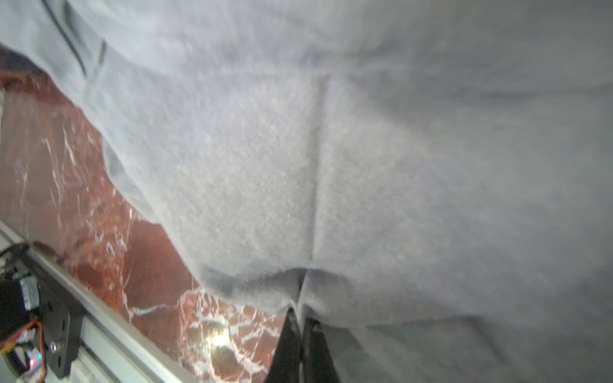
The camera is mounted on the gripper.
Query: I'd like the distance from the camera to the point at column 312, row 364.
[A] 0.062 meters [B] 0.204 meters [C] 0.034 meters [D] 0.113 meters
Result: A
Query: How long would a straight line from the point at column 102, row 218 to the point at column 200, row 175 be?
[A] 0.435 meters [B] 0.934 meters [C] 0.203 meters
Result: C
Query: How far back from the point at column 200, row 175 is the point at column 189, row 276 along the optical axis?
[A] 0.155 meters [B] 0.076 meters [C] 0.037 meters [D] 0.314 meters
Result: B
Query: Estimate the distance from the camera to the point at column 279, row 320.
[A] 0.454 meters [B] 0.121 meters [C] 0.234 meters [D] 0.062 meters
Result: B
Query: How far does the point at column 189, row 276 sit from the point at column 279, row 320?
[A] 0.141 meters [B] 0.075 meters
Result: B
